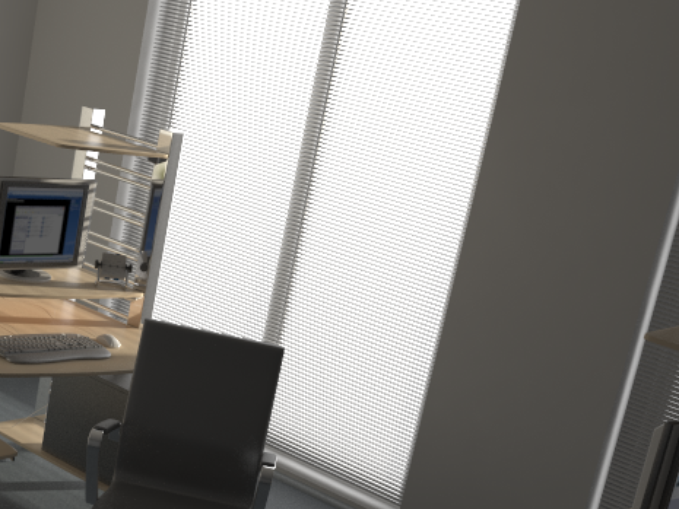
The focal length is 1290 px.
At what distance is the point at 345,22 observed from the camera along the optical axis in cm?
582

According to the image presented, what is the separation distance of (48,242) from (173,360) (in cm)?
112

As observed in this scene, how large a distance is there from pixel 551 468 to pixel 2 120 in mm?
3494

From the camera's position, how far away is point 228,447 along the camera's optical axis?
4276 millimetres

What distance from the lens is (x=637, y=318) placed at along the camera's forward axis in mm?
5033

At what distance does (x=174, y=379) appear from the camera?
4.30 meters

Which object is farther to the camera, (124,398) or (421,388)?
(421,388)

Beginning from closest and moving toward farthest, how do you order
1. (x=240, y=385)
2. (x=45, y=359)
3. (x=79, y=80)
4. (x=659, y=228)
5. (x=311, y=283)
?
(x=240, y=385), (x=45, y=359), (x=659, y=228), (x=311, y=283), (x=79, y=80)

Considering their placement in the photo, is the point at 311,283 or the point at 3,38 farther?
the point at 3,38

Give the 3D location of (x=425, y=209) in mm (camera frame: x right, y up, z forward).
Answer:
(366, 191, 5630)

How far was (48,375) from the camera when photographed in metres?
4.55

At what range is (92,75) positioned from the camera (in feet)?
21.8

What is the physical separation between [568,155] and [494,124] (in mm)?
351

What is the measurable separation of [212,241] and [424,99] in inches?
50.7

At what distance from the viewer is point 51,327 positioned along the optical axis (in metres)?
5.11

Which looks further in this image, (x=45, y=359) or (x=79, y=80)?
(x=79, y=80)

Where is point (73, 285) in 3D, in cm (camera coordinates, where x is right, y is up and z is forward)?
(-108, -12, 521)

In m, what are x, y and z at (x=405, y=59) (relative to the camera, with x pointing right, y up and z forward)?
(0.28, 0.84, 5.66)

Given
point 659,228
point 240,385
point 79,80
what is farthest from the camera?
point 79,80

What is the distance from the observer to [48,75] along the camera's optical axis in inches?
270

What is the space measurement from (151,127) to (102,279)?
135 centimetres

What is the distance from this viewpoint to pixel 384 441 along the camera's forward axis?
19.5ft

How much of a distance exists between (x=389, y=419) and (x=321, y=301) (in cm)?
63
